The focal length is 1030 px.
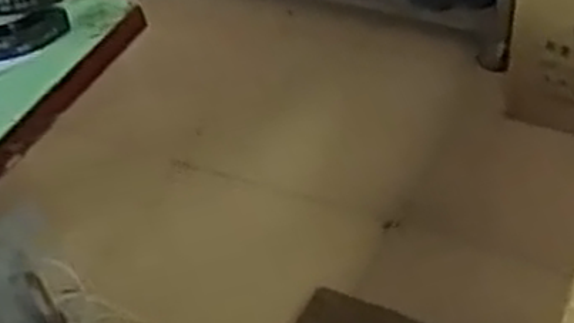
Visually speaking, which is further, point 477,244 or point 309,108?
point 309,108

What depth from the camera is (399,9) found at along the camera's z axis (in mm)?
2343

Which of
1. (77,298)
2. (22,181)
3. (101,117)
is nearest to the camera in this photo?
(77,298)

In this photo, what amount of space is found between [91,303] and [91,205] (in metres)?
0.349

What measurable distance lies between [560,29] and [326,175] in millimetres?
587

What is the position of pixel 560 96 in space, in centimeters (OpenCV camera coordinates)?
(58.3, -13.9, 215.4)

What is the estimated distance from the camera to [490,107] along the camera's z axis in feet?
7.247

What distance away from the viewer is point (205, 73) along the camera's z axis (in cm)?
233.9

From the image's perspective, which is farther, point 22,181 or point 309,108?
point 309,108

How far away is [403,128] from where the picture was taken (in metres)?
2.239

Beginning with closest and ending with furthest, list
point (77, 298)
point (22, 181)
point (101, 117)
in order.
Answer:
point (77, 298) < point (22, 181) < point (101, 117)

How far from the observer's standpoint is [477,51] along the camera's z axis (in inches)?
89.48

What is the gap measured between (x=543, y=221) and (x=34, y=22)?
1.154 meters

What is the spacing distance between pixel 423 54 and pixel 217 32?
479 mm

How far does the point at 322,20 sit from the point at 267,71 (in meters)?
0.178

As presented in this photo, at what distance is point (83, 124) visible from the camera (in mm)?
2246

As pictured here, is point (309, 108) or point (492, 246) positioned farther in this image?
point (309, 108)

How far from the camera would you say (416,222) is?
211.3 centimetres

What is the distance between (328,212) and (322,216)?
38mm

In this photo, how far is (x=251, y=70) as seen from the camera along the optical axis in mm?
2352

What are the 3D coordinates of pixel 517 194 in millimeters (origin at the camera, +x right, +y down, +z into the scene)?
(473, 68, 2089)

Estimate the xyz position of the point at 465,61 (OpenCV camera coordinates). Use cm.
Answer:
(40.1, -22.4, 228.5)

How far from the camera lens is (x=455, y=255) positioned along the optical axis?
2.050 m
